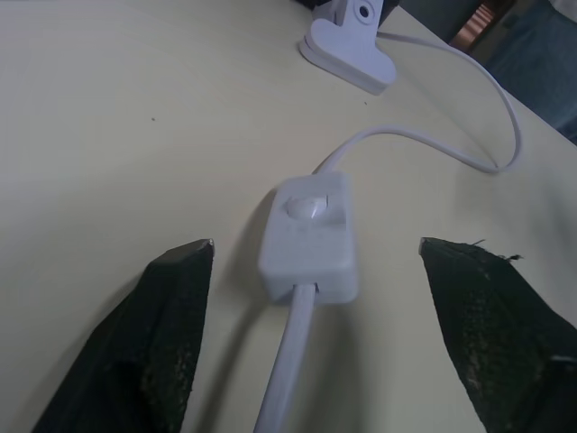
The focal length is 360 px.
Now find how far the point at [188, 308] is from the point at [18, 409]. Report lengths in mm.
39mm.
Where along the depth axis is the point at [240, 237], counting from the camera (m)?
0.123m.
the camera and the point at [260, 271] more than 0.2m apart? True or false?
False.
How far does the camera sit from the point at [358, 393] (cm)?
10.6cm.
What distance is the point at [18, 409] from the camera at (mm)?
72mm.
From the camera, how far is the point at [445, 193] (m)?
0.214m.
